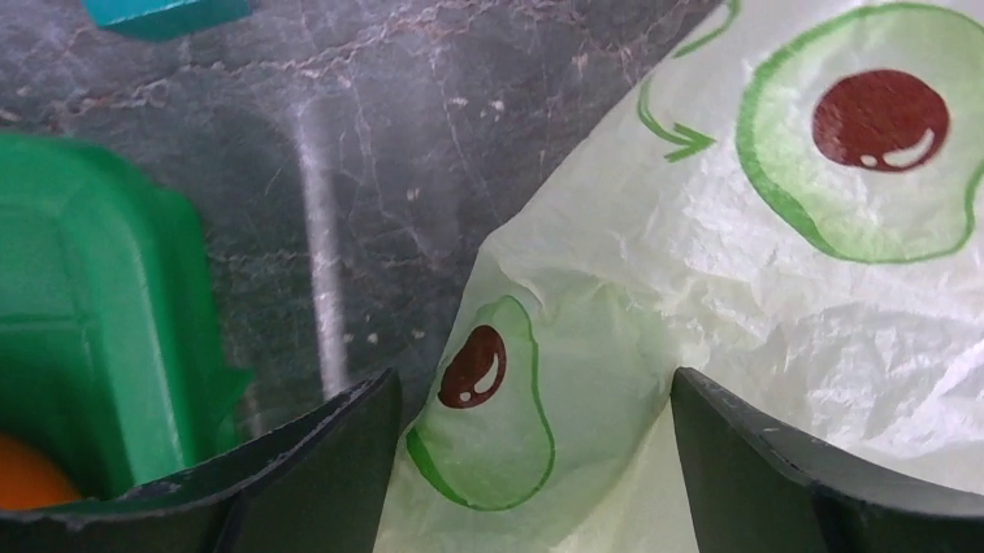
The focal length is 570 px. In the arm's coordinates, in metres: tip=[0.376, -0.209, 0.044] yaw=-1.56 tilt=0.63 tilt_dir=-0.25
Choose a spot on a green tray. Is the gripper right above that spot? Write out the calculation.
Green tray: at (73, 331)
Where the gripper would land: (535, 382)
Error right in the picture: about -0.122 m
Error up in the picture: about 0.012 m
Picture right, in the arm's axes = (cos(yaw), sin(yaw)) = (cos(-1.56), sin(-1.56)) = (0.011, -1.000)
Picture up, in the arm's axes = (-sin(yaw), cos(yaw)) = (1.000, 0.011)
Move = error right * picture right + error up * picture up = -0.122 * (0.011, -1.000) + 0.012 * (1.000, 0.011) = (0.011, 0.122) m
Goal = tip + move = (0.376, -0.209) + (0.011, 0.122) = (0.387, -0.087) m
Distance to move = sqrt(0.011^2 + 0.122^2) = 0.122 m
Lined up (within 0.02 m)? 0.122 >= 0.02, so no
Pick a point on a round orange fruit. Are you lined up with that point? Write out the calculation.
Round orange fruit: at (26, 483)
Where the gripper would land: (535, 382)
Error right in the picture: about -0.122 m
Error up in the picture: about -0.018 m
Picture right, in the arm's axes = (cos(yaw), sin(yaw)) = (cos(-1.56), sin(-1.56)) = (0.011, -1.000)
Picture up, in the arm's axes = (-sin(yaw), cos(yaw)) = (1.000, 0.011)
Move = error right * picture right + error up * picture up = -0.122 * (0.011, -1.000) + (-0.018) * (1.000, 0.011) = (-0.019, 0.122) m
Goal = tip + move = (0.376, -0.209) + (-0.019, 0.122) = (0.357, -0.087) m
Distance to move = sqrt((-0.019)^2 + 0.122^2) = 0.123 m
Lined up (within 0.02 m)? 0.123 >= 0.02, so no
